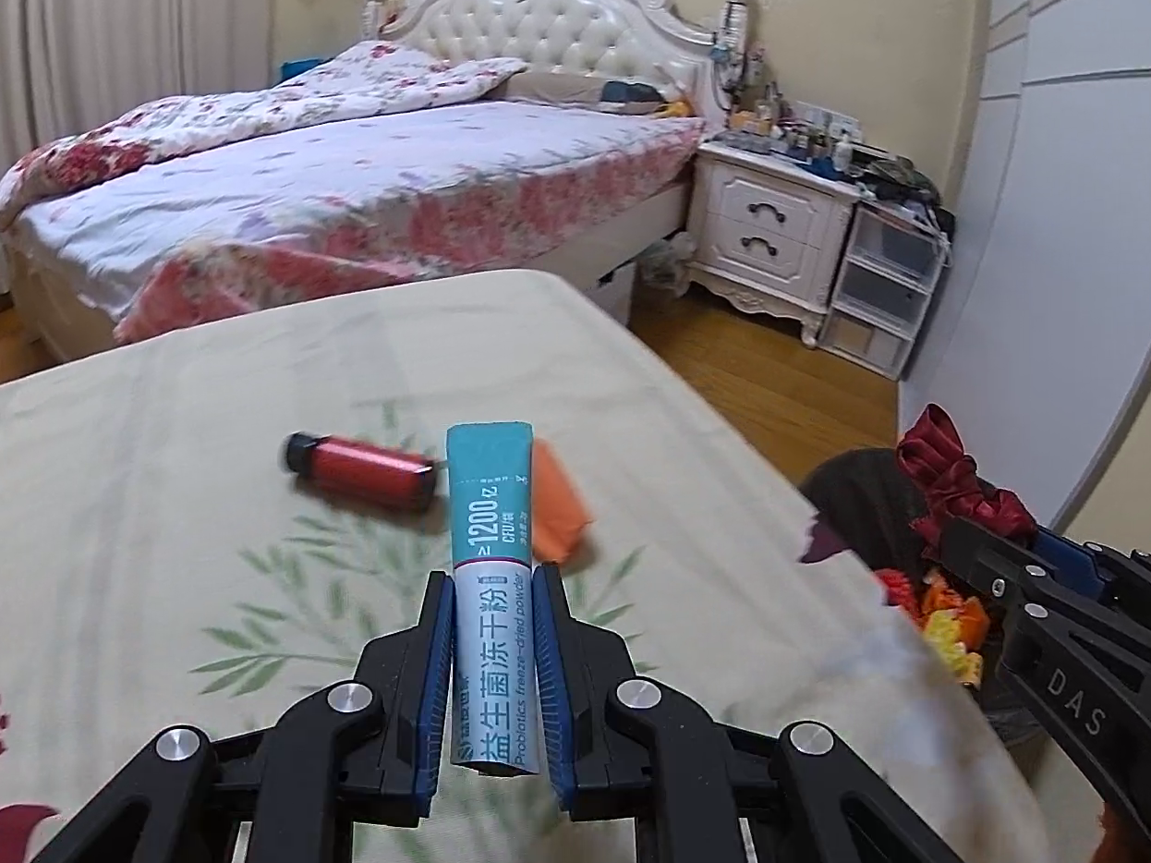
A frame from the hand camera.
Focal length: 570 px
depth of the red cylinder at column 393, row 480
(Unit: meters)
=> 0.23 m
depth of the tufted white headboard at column 532, row 0
(Unit: meters)
=> 1.80 m
depth of the white nightstand at column 769, row 225
(Unit: meters)
=> 1.54 m
More than 0.01 m wide: is that true of the red cylinder at column 393, row 480?
=> yes
how far the tufted white headboard at column 532, row 0 from the red cylinder at column 393, row 480
(Unit: meters)
=> 2.46 m
